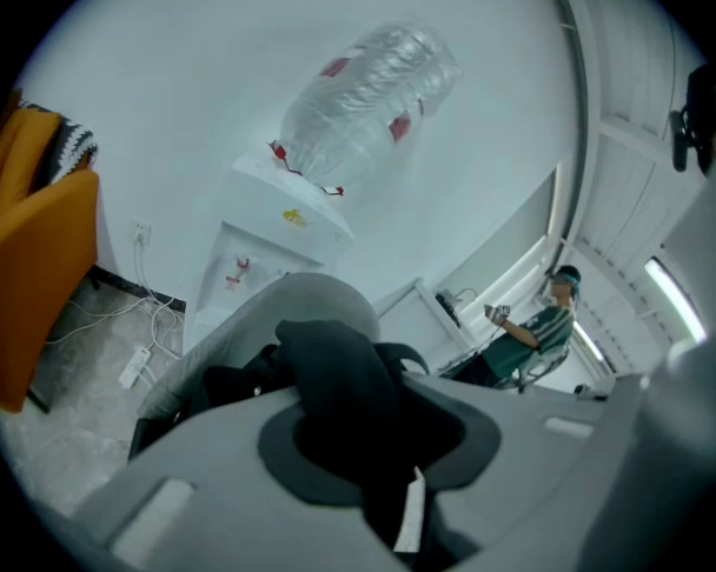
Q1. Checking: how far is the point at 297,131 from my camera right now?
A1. Estimated at 28.4cm.

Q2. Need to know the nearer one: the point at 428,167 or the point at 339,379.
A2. The point at 339,379 is nearer.

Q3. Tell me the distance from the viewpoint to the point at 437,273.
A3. Approximately 120.5cm.

